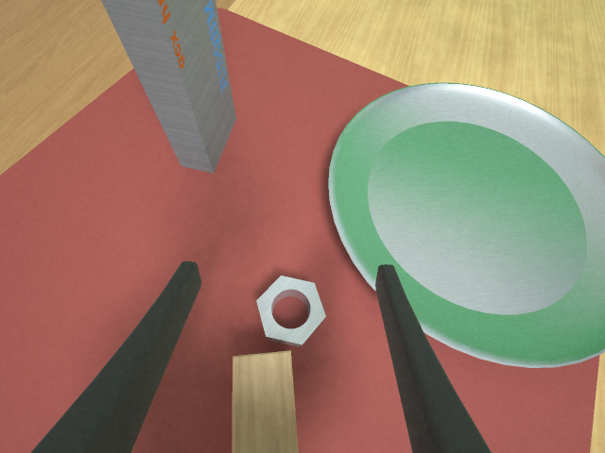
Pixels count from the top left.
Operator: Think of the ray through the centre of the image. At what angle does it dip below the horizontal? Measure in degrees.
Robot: 64
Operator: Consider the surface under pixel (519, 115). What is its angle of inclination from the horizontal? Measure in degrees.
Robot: 24
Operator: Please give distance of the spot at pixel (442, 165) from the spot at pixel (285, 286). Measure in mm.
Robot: 148
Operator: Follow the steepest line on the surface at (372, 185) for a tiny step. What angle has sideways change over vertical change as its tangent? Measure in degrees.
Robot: 90
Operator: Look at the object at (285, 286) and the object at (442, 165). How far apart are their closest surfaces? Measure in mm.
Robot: 26
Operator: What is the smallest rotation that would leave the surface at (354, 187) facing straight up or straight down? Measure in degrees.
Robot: 20
